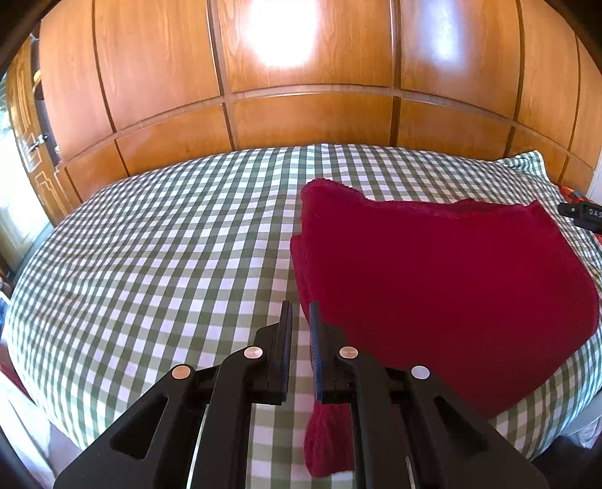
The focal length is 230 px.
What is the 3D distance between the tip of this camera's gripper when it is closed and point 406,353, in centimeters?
9.2

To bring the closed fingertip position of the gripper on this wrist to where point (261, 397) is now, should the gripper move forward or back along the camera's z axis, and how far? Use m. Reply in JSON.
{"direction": "back", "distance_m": 0.066}

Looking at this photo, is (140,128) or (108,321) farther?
(140,128)

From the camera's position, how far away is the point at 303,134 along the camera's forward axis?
0.504 metres

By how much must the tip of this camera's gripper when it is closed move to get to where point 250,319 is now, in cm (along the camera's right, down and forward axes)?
(-4.4, 2.8, 6.7)

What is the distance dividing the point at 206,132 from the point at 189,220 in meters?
0.309

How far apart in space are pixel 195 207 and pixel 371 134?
17.04 inches

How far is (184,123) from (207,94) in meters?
0.096

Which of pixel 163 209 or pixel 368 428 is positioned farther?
pixel 163 209

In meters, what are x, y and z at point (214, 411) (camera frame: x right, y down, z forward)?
(-0.023, 0.044, 0.048)

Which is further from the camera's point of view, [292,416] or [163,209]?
[163,209]

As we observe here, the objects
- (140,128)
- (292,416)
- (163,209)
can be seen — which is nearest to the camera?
(292,416)

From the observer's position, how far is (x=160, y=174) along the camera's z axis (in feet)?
1.424

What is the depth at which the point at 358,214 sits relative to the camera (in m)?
0.237

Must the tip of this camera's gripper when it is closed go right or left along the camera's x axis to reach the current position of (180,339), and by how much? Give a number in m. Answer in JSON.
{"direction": "left", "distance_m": 0.112}

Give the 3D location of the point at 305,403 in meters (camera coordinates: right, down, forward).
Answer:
(0.004, 0.114, 0.143)

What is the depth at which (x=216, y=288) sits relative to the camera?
8.86 inches

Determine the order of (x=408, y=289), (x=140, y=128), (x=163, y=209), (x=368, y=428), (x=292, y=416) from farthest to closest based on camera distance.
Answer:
(x=140, y=128), (x=163, y=209), (x=408, y=289), (x=292, y=416), (x=368, y=428)

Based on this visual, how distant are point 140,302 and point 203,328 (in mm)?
96

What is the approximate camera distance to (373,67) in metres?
0.377

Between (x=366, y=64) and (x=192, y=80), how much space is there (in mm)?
402

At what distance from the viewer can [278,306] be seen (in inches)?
8.12

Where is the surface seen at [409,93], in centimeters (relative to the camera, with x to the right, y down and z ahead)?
(26.0, -36.8, 41.1)

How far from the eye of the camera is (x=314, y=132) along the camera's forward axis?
0.501m

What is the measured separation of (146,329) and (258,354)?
0.618 ft

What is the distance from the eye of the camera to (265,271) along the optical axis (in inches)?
9.34

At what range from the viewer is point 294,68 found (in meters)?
0.391
